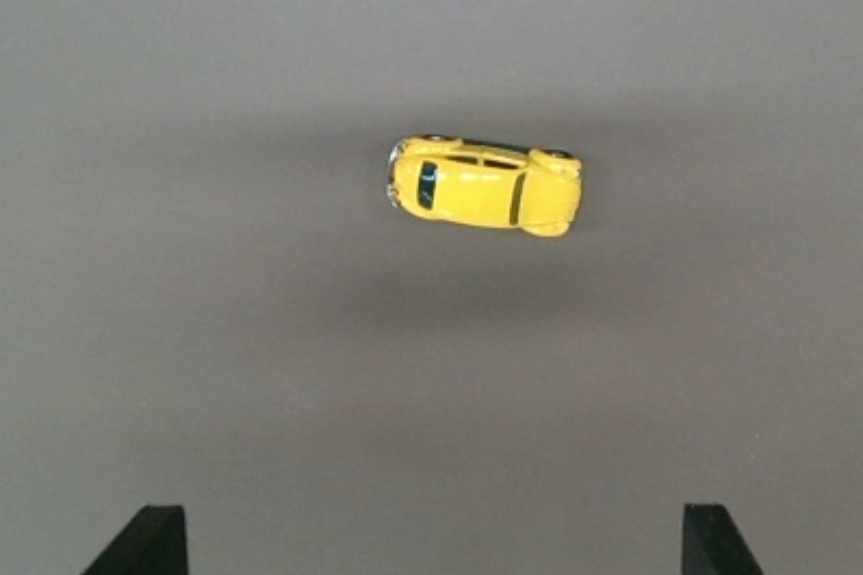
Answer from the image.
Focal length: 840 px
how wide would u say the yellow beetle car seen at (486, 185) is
0.047 metres
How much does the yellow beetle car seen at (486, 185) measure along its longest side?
0.107 metres
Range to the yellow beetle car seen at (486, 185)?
0.454 metres
